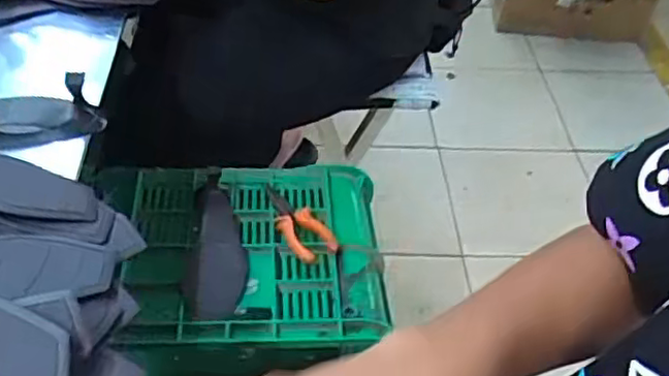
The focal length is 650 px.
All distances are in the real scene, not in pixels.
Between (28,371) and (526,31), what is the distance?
7.353ft

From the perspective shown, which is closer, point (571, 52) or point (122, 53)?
point (122, 53)

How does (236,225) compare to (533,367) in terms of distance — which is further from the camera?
(236,225)

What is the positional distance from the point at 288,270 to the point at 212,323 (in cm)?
12.8

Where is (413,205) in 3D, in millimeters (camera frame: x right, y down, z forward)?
(206, 47, 1743)

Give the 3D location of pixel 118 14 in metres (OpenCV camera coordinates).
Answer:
(-0.273, -0.216, 0.824)

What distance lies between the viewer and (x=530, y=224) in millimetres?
1685

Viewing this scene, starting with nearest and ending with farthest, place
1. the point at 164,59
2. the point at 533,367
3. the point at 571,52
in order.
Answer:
1. the point at 533,367
2. the point at 164,59
3. the point at 571,52

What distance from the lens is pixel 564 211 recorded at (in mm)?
1733

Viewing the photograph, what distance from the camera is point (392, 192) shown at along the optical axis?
175.1 cm

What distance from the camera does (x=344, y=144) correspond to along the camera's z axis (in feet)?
3.851

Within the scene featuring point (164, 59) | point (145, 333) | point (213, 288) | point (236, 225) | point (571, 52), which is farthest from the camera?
point (571, 52)

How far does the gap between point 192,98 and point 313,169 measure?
0.253 meters

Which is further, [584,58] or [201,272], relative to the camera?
[584,58]

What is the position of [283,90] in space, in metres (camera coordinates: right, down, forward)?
(-0.084, -0.155, 1.059)

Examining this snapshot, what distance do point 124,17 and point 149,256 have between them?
1.004 ft

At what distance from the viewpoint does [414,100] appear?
1.067m

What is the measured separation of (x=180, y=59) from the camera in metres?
0.967

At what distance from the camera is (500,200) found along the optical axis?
1.754 metres

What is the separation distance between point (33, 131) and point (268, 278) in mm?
328

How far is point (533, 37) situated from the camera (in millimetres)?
2374

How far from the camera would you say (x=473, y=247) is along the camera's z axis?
64.24 inches

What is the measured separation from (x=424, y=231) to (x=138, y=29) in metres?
1.004
